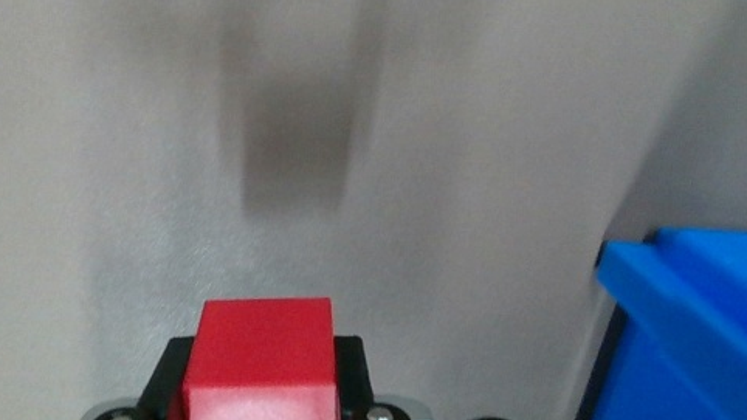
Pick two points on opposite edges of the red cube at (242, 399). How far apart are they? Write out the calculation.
Actual size ≈ 3.3 cm
Edge pixels: (186, 401), (337, 398)
Size in pixels = √((337 - 186)² + (401 - 398)²) = 151 px
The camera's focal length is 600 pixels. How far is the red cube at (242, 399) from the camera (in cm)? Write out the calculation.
Distance from the camera = focal length × actual size / size in pixels = 600 × 3.3 / 151 = 13.1 cm
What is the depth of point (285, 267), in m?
0.228
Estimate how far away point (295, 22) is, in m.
0.198
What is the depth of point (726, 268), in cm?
19.7
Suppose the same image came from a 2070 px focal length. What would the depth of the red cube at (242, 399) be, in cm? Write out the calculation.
Distance from the camera = focal length × actual size / size in pixels = 2070 × 3.3 / 151 = 45.2 cm
